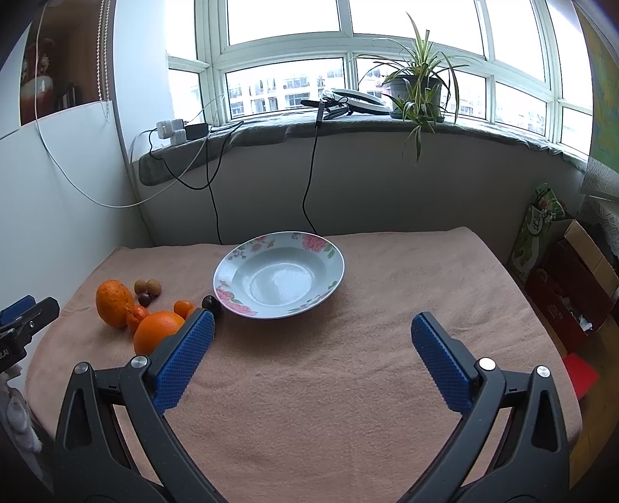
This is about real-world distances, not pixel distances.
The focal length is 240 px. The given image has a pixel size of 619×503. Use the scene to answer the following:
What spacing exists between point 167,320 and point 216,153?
391 mm

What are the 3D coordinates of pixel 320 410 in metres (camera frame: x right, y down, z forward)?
(0.009, 0.149, 0.176)

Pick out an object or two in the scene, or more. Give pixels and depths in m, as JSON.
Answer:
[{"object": "flowered white plate", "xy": [332, 266], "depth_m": 0.318}, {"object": "small mandarin", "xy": [182, 307], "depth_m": 0.281}, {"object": "cloth-covered table", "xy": [348, 406], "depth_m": 0.177}, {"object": "potted plant", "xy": [416, 89], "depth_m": 0.355}]

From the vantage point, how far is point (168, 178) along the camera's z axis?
0.506 metres

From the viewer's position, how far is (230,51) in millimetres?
867

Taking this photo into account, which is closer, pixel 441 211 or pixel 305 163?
pixel 305 163

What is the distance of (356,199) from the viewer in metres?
0.532

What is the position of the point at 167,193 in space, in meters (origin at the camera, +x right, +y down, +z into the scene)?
(-0.376, -0.134, 0.531)

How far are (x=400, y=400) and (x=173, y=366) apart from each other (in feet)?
0.640

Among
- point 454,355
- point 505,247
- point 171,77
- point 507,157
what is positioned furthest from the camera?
point 171,77

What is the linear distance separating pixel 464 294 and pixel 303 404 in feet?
0.804

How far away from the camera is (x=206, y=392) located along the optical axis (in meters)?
0.191

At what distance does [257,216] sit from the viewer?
0.555 meters

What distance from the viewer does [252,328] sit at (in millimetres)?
269

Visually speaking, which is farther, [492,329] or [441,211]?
[441,211]

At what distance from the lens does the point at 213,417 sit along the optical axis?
0.554 ft

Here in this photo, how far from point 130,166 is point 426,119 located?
713 millimetres

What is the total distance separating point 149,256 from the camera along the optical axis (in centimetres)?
42.2
